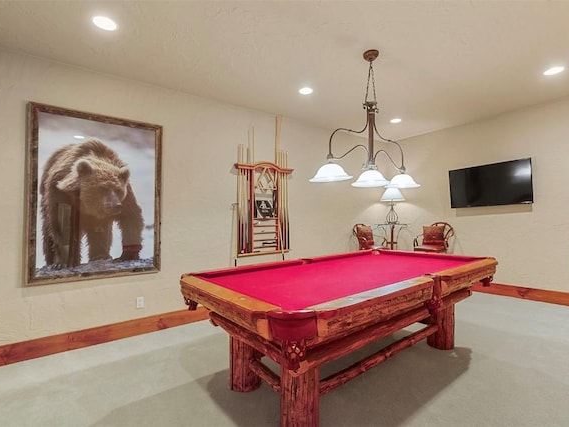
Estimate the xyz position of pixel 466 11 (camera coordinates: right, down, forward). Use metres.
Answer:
(1.30, -1.44, 2.06)

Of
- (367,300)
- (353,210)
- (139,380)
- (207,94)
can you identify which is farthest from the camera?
(353,210)

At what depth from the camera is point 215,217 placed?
3609mm

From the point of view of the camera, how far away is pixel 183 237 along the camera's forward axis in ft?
11.1

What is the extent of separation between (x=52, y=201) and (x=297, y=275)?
7.52 ft

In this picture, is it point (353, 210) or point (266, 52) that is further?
point (353, 210)

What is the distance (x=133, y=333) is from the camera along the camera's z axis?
9.75ft

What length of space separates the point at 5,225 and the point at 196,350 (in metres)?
1.91

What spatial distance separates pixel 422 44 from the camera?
96.6 inches

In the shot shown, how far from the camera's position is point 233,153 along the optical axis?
12.3ft

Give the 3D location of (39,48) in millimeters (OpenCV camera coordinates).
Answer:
(-2051, -1381, 2475)

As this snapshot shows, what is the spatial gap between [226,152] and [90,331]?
236cm

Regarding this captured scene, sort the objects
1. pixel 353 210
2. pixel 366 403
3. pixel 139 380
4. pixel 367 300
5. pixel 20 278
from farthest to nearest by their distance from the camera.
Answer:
pixel 353 210, pixel 20 278, pixel 139 380, pixel 366 403, pixel 367 300

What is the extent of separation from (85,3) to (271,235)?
2.95m

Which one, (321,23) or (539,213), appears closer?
(321,23)

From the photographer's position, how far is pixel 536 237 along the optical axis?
3920mm

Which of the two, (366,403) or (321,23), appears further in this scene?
(321,23)

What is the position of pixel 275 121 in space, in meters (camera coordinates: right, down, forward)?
(-0.13, -1.31, 4.15)

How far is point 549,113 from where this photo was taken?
12.5 feet

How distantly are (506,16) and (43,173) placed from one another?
12.9 ft

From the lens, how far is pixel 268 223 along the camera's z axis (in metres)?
4.06

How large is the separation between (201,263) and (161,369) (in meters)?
1.36

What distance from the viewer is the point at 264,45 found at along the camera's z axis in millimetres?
2470
